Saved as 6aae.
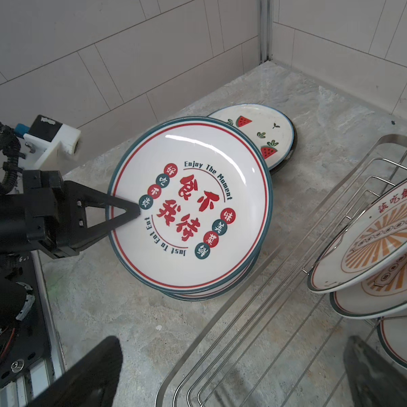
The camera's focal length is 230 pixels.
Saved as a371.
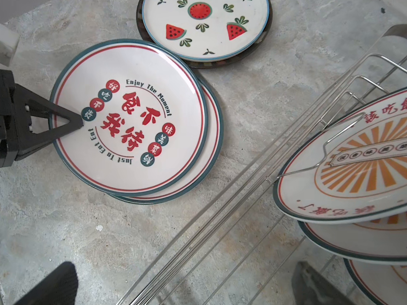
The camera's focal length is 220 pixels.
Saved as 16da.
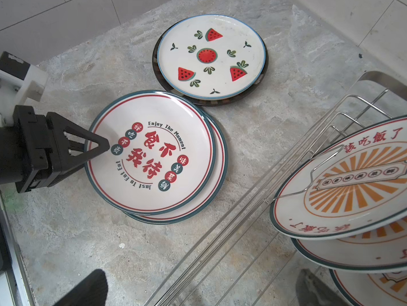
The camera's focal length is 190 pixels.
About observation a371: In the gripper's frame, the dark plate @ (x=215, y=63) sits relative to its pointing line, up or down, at 0.045 m up.
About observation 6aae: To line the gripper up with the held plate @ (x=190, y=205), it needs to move 0.041 m to the left.
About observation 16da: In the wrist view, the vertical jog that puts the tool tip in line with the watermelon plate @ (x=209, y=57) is 0.101 m up.
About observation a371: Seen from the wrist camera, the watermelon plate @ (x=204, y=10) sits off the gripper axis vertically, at 0.115 m up.
